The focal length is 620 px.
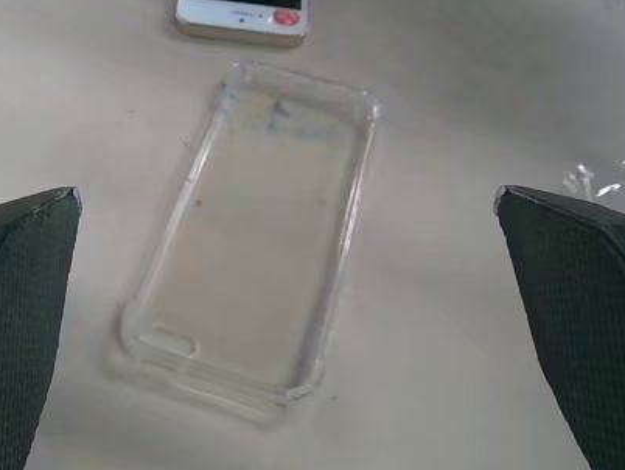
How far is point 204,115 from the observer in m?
0.208

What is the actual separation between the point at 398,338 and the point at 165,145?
0.312 ft

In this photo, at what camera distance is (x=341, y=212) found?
7.83 inches

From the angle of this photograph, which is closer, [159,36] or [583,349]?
[583,349]

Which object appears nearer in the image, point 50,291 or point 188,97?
point 50,291

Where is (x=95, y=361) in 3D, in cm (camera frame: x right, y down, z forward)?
(-5.7, 3.3, 15.8)

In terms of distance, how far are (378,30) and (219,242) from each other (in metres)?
0.119

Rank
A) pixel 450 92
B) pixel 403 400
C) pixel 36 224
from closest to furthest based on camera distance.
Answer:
pixel 36 224 → pixel 403 400 → pixel 450 92

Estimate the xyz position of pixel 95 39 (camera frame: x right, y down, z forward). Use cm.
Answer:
(-8.1, -7.3, 21.7)

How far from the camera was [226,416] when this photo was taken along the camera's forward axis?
0.159 m

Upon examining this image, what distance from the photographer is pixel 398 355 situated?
17.7 centimetres

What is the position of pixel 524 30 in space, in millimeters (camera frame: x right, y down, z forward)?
(89, -87, 263)

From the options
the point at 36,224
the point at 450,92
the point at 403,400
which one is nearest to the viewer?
the point at 36,224

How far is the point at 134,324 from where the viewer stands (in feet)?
0.543

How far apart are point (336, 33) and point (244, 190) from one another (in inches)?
3.40

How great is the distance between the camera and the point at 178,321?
16.9 cm

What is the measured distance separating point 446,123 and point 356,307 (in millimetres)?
83

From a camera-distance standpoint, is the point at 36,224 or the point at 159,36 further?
the point at 159,36

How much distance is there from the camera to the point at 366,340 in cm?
17.8

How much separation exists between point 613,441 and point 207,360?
11.0cm

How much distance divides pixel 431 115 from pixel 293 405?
118 mm

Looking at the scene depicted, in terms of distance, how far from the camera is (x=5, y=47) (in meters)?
0.206

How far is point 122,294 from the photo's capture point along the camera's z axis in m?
0.169
